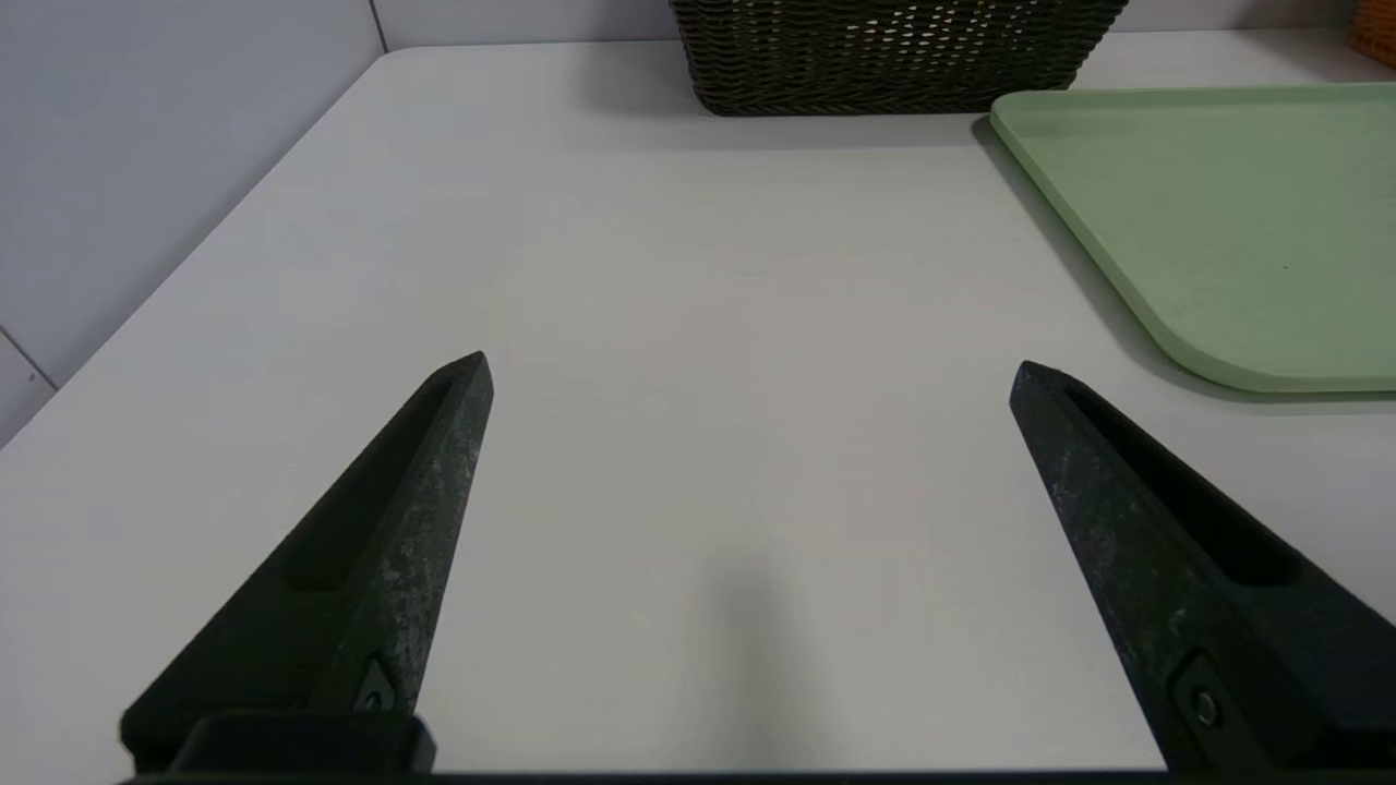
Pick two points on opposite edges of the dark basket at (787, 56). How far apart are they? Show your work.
Actual size ≈ 24.1 cm
Opposite edges: (687, 57), (1085, 57)
Apparent size = 1085 - 687 = 398 px
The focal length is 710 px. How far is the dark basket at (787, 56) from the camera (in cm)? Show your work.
Distance from the camera = focal length * actual size / apparent size = 710 * 24.1 / 398 = 43.0 cm
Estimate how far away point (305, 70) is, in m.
0.46
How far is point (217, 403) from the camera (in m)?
0.26
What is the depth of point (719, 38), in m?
0.41
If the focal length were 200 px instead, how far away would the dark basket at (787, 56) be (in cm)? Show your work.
Distance from the camera = focal length * actual size / apparent size = 200 * 24.1 / 398 = 12.1 cm
